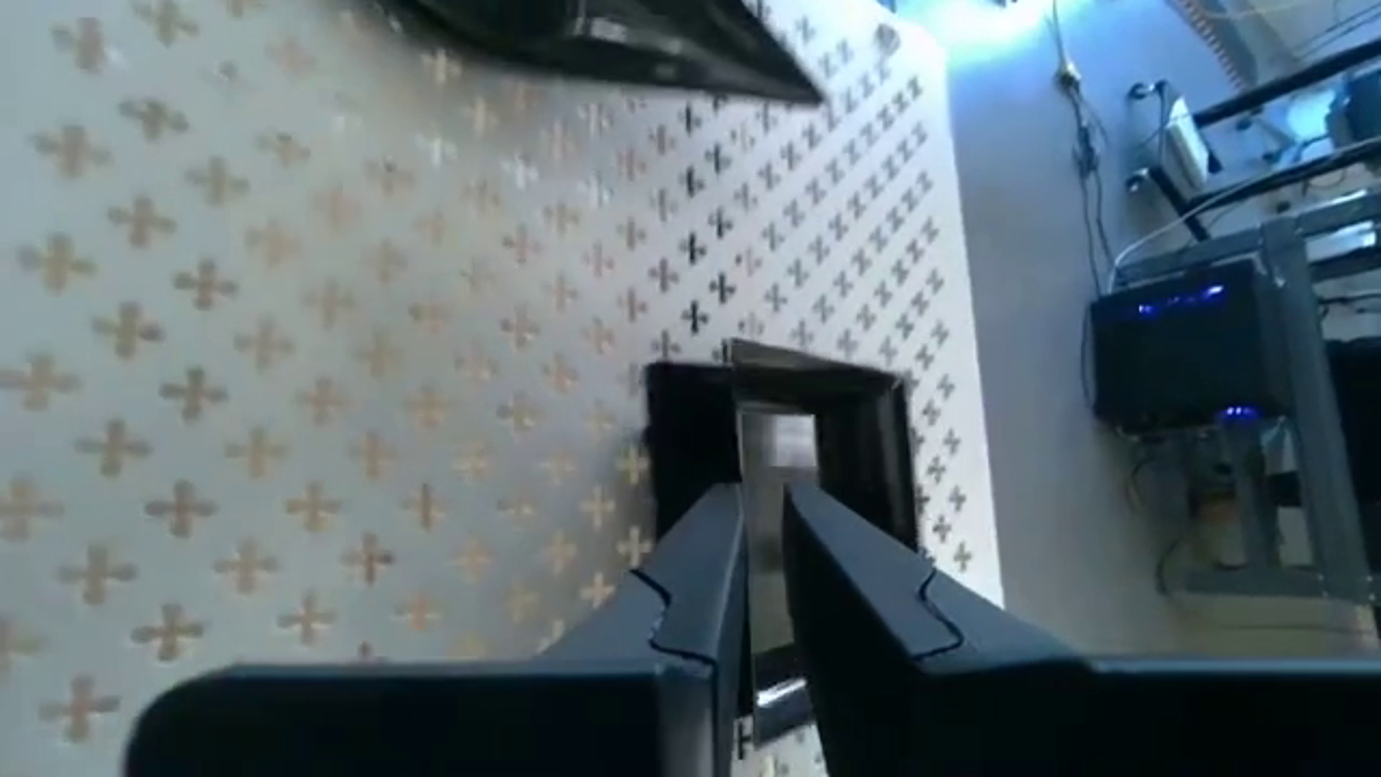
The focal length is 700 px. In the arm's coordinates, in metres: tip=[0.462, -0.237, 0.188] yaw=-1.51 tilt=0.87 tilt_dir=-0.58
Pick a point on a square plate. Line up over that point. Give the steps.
Square plate: pixel (780, 432)
Where the gripper would land: (660, 528)
Offset right in the image ≈ 0.019 m
Offset up in the image ≈ 0.019 m
Image right, in the arm's axes = (cos(yaw), sin(yaw)) = (cos(-1.51), sin(-1.51)) = (0.061, -0.998)
Image up, in the arm's axes = (-sin(yaw), cos(yaw)) = (0.998, 0.061)
Move = offset right × image right + offset up × image up = 0.019 × (0.061, -0.998) + 0.019 × (0.998, 0.061) = (0.020, -0.018) m
Target = tip + move = (0.462, -0.237) + (0.020, -0.018) = (0.482, -0.255) m
Distance to move = √(0.020² + (-0.018)²) = 0.027 m
Lined up already (within 0.02 m)? 0.027 ≥ 0.02, so no
